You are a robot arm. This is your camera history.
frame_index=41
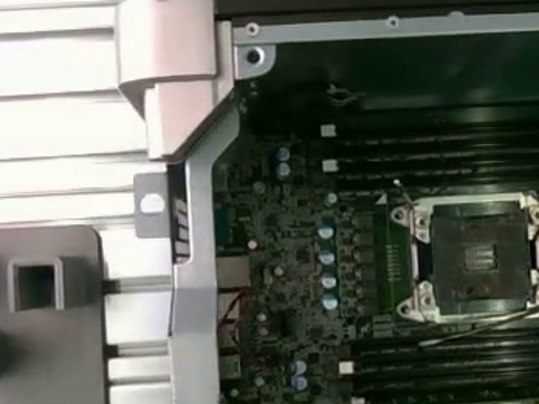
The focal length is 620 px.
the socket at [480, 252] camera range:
14.2 inches
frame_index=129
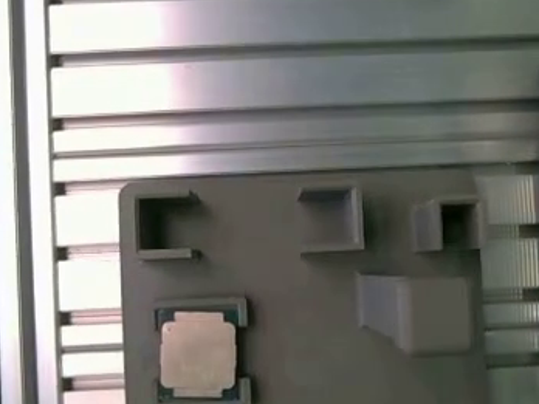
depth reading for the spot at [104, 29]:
15.3 inches
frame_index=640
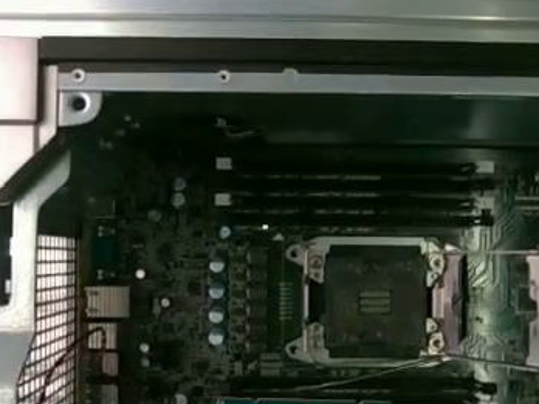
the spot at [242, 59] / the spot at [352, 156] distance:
6.4 inches
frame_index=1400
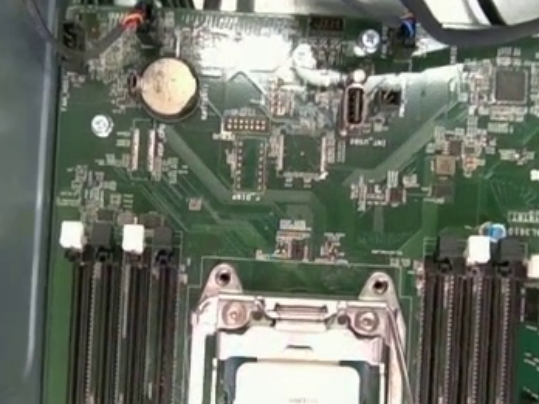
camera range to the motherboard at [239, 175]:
8.9 inches
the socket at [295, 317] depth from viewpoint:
8.5 inches
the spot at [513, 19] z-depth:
9.6 inches
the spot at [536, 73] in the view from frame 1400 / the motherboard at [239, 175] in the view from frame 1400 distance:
4.6 inches
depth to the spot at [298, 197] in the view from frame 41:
14.4 inches
